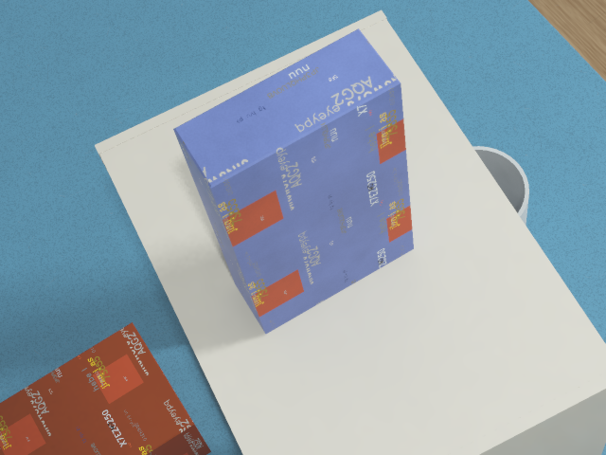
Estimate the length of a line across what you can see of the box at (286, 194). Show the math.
True size ≈ 10.2 cm
Edge pixels: (215, 233), (403, 131)
Apparent size = √((403 − 215)² + (233 − 131)²) = 214 px
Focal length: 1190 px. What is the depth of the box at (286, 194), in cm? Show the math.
Depth = focal length × true size ÷ apparent size = 1190 × 10.2 ÷ 214 = 56.7 cm
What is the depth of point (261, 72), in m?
0.709
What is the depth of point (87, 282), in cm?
99.0
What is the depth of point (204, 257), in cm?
65.7
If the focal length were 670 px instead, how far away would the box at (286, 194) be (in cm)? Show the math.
Depth = focal length × true size ÷ apparent size = 670 × 10.2 ÷ 214 = 31.9 cm
